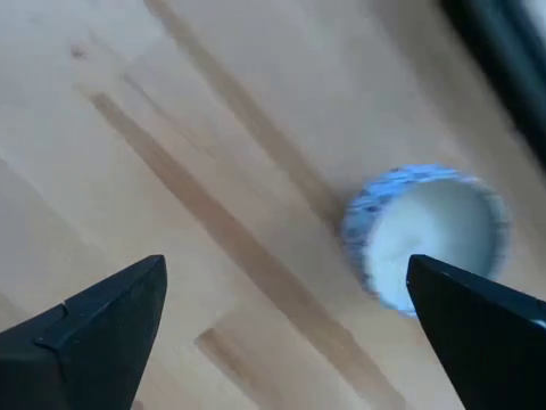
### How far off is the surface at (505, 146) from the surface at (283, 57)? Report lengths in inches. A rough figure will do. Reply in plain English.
The segment joining the surface at (283, 57) and the surface at (505, 146) has a length of 4 in.

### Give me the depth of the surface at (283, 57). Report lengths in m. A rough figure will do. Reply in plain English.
The surface at (283, 57) has a depth from the camera of 0.16 m.

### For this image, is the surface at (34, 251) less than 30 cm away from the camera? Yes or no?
Yes

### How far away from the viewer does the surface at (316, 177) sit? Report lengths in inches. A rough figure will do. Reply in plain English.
Along the camera's viewing axis, the surface at (316, 177) is 7 in out.

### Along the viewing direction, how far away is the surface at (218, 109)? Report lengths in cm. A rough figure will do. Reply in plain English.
The estimated depth of the surface at (218, 109) from the camera is 16 cm.

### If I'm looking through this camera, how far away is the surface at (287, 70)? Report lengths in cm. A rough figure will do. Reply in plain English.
The surface at (287, 70) is at a depth of 16 cm.

